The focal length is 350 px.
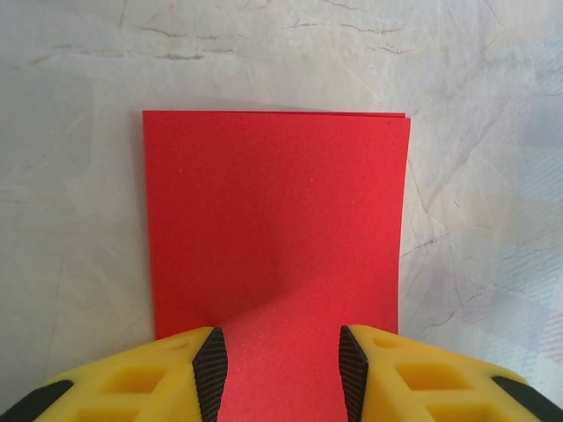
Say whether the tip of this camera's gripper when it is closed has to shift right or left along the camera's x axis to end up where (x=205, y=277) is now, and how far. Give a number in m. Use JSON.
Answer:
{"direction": "left", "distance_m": 0.019}

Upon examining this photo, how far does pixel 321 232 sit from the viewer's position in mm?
108

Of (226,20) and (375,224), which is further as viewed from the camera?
(375,224)

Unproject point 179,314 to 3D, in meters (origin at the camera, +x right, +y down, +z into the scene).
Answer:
(-0.024, 0.025, 0.085)

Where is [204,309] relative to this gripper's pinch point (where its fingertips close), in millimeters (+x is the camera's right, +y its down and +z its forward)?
(-19, -10, -4)

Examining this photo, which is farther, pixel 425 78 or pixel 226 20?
pixel 425 78

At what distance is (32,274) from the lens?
2.55 inches

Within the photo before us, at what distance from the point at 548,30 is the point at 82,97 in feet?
0.75

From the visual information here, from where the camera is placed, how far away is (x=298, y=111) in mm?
95

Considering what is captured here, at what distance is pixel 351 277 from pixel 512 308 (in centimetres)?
18.1

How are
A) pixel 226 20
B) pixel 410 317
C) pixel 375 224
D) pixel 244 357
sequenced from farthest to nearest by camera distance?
pixel 410 317 > pixel 375 224 > pixel 244 357 > pixel 226 20

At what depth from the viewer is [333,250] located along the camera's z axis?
0.11m

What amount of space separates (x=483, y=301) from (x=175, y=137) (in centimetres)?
20.3

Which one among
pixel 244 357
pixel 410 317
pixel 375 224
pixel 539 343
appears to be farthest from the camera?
pixel 539 343

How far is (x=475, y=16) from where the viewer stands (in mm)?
138

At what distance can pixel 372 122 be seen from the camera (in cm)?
11.3

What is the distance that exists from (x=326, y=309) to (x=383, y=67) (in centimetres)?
8.2

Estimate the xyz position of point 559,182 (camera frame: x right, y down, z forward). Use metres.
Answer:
(0.202, -0.021, 0.244)

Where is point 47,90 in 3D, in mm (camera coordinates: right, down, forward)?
(-41, -22, 61)

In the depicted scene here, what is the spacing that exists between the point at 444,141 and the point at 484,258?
8.5cm

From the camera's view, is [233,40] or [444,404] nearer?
[444,404]

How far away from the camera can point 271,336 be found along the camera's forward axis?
0.10 meters

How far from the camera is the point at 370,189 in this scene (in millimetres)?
119

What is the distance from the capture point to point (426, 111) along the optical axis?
13.0 cm

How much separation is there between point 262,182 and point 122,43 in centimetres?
4.4

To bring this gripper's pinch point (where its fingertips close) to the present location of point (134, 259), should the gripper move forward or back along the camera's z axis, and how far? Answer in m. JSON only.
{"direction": "back", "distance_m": 0.017}

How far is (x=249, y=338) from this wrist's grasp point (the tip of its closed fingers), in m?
0.01
